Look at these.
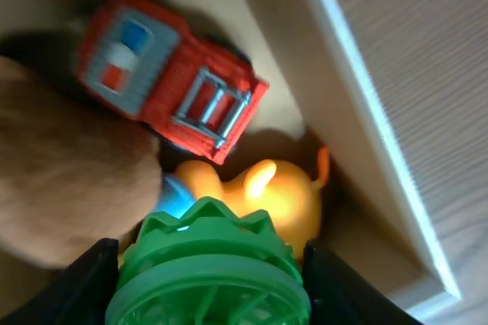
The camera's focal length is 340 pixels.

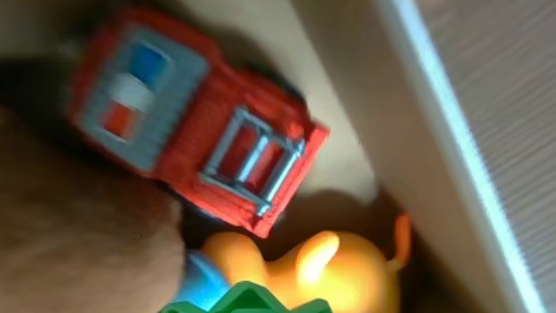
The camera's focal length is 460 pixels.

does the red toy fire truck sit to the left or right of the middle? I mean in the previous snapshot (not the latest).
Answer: left
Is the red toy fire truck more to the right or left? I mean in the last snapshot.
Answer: left
